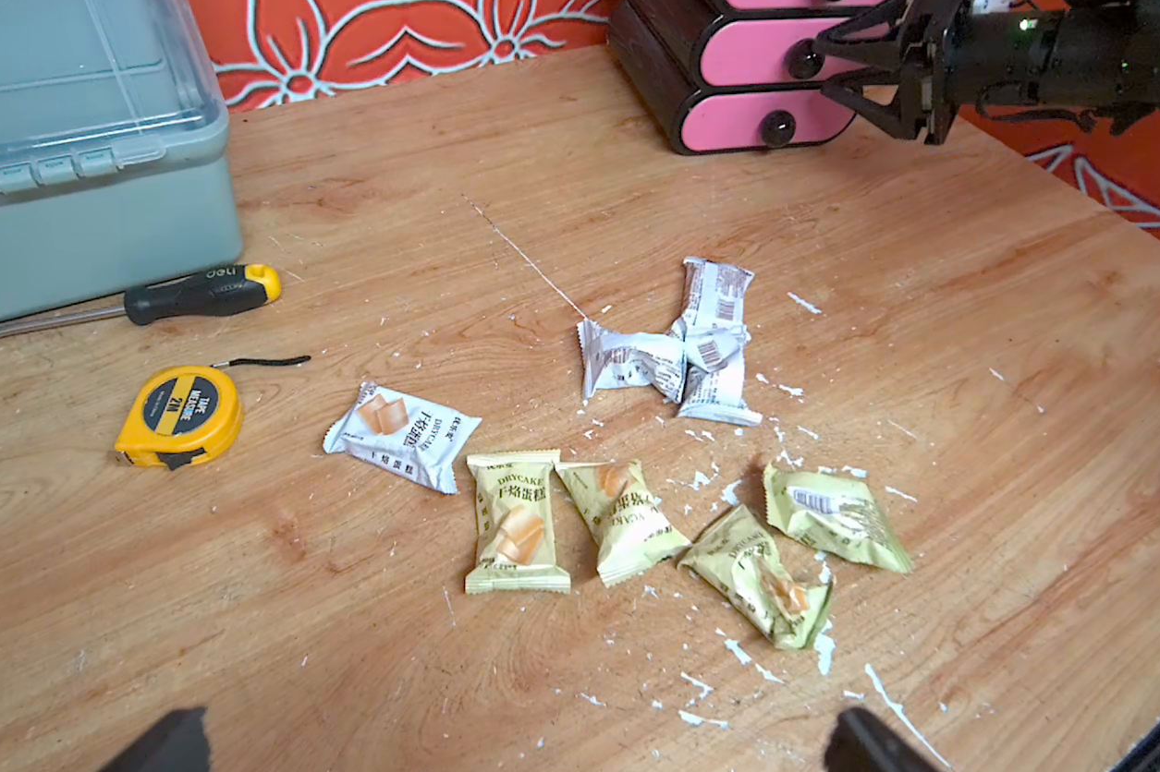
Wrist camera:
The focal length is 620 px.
An arrow in the image starts at the yellow tape measure and ends at the white packet at pixel (398,431). Ignoring vertical movement, which way does it point, left or right?

right

Would pushing the white packet at pixel (398,431) to the right, as seen from the camera, move it toward the yellow tape measure?

no

